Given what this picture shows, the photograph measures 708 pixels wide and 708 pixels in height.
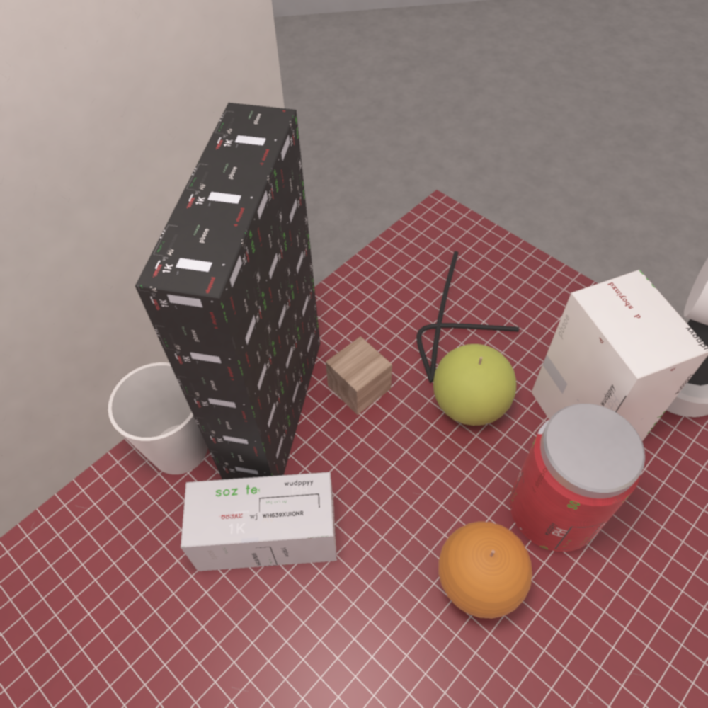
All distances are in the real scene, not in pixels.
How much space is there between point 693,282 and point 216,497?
1887 mm

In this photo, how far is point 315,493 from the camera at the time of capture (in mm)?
563

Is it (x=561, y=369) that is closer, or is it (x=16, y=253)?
(x=561, y=369)

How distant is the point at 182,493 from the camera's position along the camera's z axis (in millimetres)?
638

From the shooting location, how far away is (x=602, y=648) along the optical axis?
21.72 inches

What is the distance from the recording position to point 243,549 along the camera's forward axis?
0.553 m

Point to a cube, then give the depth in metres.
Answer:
(359, 374), 0.656 metres

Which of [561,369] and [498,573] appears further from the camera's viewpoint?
[561,369]

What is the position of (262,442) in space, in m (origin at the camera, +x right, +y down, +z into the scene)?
(-0.076, 0.074, 0.540)

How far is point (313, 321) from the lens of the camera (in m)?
0.680

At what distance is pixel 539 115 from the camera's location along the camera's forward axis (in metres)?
2.489

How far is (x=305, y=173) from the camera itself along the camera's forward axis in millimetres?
2323

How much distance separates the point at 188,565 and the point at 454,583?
245 mm

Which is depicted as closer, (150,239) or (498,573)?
(498,573)

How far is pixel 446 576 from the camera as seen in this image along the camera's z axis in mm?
538

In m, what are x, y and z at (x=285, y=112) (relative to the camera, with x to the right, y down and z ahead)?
(-0.051, -0.180, 0.485)

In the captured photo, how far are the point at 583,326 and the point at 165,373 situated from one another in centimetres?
38.3

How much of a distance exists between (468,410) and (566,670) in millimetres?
236
